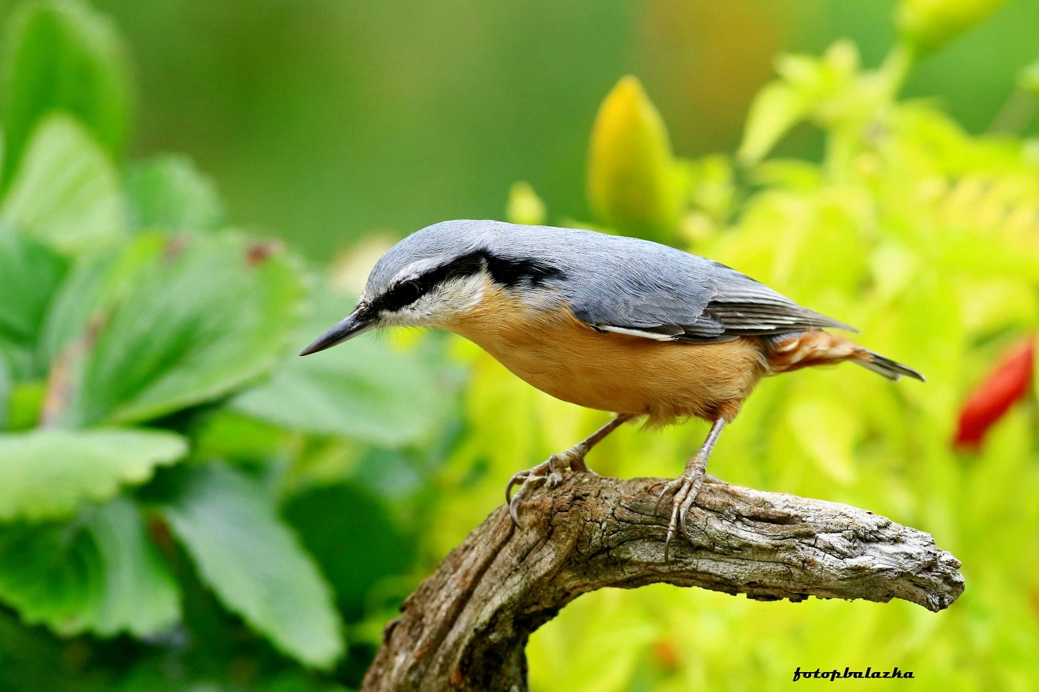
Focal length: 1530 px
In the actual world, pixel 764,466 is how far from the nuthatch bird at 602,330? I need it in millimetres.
approx. 124 millimetres
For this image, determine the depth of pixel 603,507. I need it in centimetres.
approx. 31.3 centimetres
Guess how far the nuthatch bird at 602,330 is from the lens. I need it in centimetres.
approx. 32.8 centimetres
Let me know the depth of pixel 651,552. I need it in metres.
approx. 0.307 metres
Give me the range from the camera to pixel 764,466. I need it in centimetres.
approx. 43.4 centimetres
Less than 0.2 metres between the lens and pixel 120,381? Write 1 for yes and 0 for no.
0
